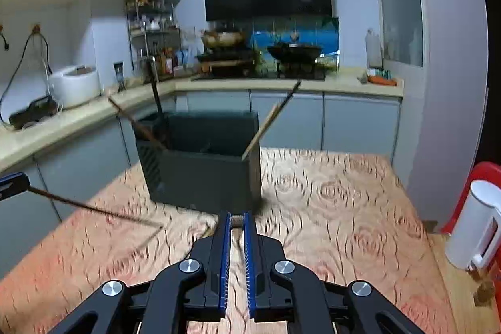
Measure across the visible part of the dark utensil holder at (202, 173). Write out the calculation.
Real span ≈ 16.7 cm
Opposite edges: (197, 112), (198, 210)
Span in pixels = √((198 - 197)² + (210 - 112)²) = 98 px
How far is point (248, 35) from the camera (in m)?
1.386
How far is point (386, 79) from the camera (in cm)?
101.2
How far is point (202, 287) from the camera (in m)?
0.069
